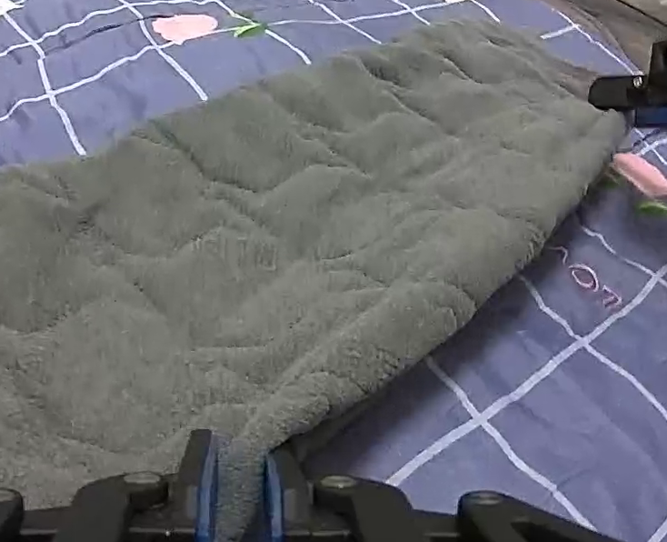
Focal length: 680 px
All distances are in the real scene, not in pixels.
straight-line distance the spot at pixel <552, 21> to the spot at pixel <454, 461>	42.6 centimetres
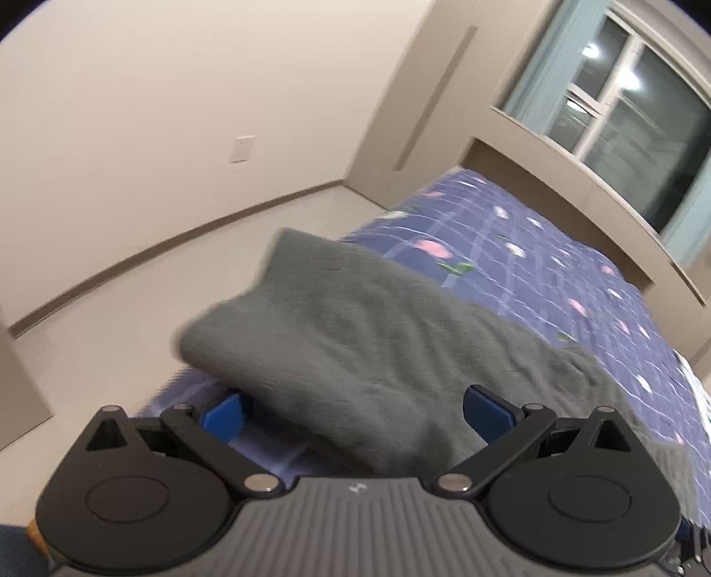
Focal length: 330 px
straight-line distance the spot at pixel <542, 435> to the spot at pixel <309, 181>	163.6 centimetres
